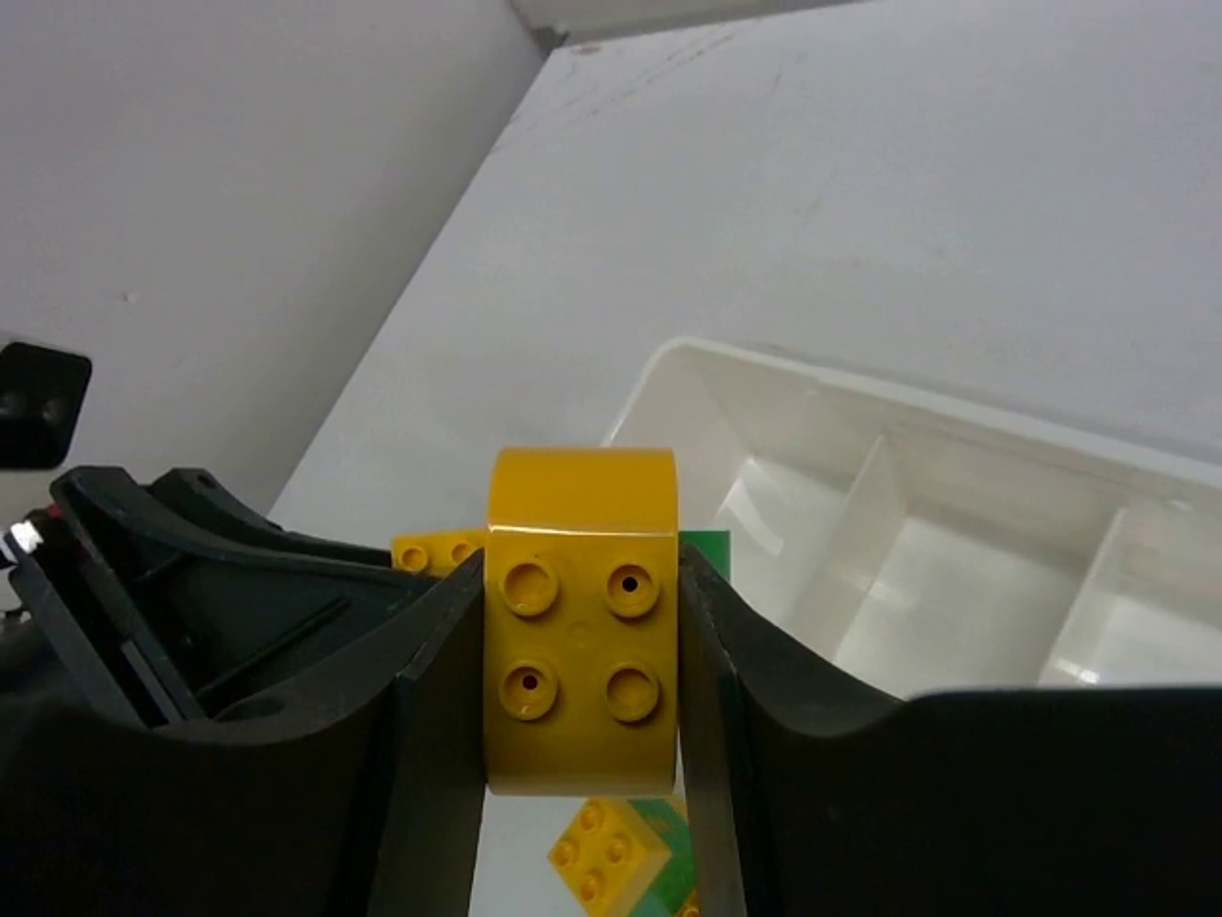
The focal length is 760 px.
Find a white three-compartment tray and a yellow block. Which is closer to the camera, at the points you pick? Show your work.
White three-compartment tray: pixel (944, 543), depth ≈ 32.8 cm
Yellow block: pixel (583, 520), depth ≈ 12.3 cm
Comparison: 12.3 < 32.8
Closer: yellow block
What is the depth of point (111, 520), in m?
0.221
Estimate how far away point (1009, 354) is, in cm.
35.3
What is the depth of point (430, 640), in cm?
9.6
